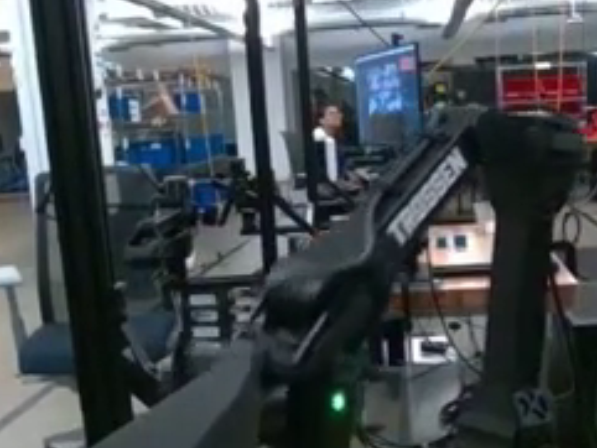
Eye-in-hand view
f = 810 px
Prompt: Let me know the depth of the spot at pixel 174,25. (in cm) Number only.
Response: 512.3

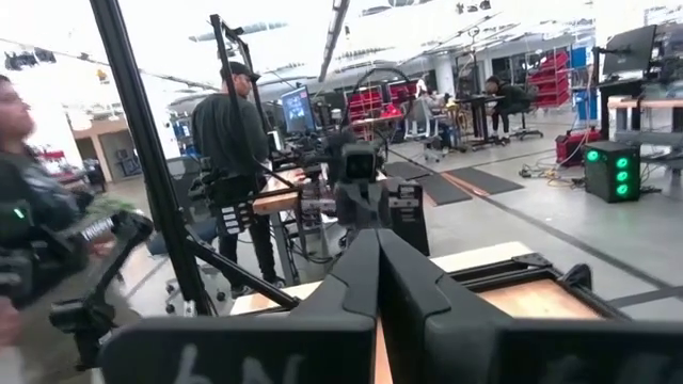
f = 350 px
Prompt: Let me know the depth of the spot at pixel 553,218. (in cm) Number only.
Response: 294.2

